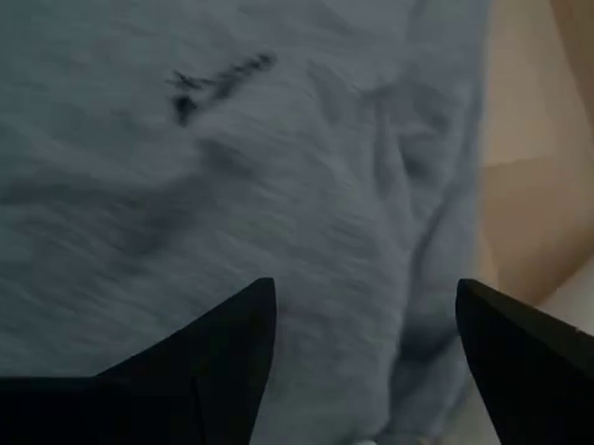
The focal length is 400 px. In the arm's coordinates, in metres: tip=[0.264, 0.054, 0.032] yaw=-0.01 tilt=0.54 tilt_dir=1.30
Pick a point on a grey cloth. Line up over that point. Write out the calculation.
Grey cloth: pixel (87, 179)
Spot straight below the gripper: (342, 291)
Error right in the picture ≈ -0.087 m
Error up in the picture ≈ 0.036 m
Picture right, in the arm's axes = (cos(yaw), sin(yaw)) = (cos(-0.01), sin(-0.01)) = (1.000, -0.010)
Picture up, in the arm's axes = (-sin(yaw), cos(yaw)) = (0.010, 1.000)
Move = error right · picture right + error up · picture up = -0.087 · (1.000, -0.010) + 0.036 · (0.010, 1.000) = (-0.087, 0.037) m
Goal = tip + move = (0.264, 0.054) + (-0.087, 0.037) = (0.177, 0.091) m
Distance to move = √((-0.087)² + 0.037²) = 0.095 m
Already lined up (within 0.02 m)? 0.095 ≥ 0.02, so no
